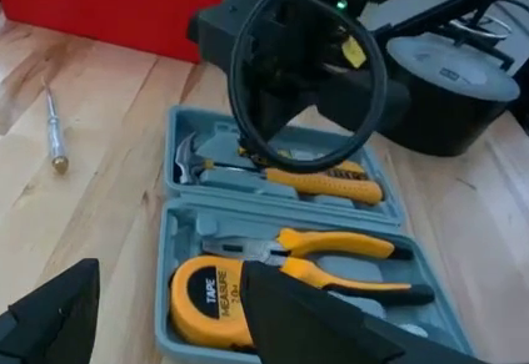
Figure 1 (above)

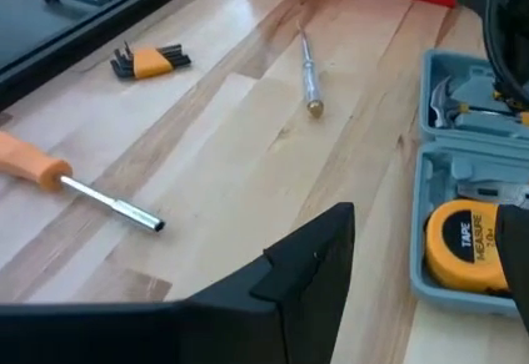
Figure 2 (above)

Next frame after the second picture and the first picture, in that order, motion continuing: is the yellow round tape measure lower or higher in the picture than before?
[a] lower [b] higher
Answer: a
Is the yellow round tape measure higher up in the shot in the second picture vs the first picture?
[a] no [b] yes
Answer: b
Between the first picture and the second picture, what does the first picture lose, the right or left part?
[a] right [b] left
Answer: b
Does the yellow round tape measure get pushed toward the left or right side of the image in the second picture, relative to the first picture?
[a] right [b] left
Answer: a
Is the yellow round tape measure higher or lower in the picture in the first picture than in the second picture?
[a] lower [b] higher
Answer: a
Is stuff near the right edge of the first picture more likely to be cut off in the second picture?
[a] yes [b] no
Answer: a
